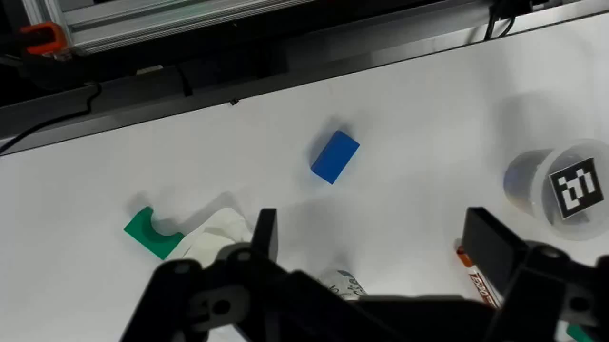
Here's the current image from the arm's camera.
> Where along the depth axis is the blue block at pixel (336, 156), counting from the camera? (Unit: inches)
It's 16.9 inches away.
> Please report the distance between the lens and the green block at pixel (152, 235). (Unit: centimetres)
Its depth is about 43.5 centimetres.
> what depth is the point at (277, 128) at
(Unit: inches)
The depth is 17.5 inches.
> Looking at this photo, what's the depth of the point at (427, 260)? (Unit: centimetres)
I'd estimate 47.7 centimetres.
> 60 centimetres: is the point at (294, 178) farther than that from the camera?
nope
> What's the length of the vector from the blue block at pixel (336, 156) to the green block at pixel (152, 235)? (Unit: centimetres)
About 24.8 centimetres.
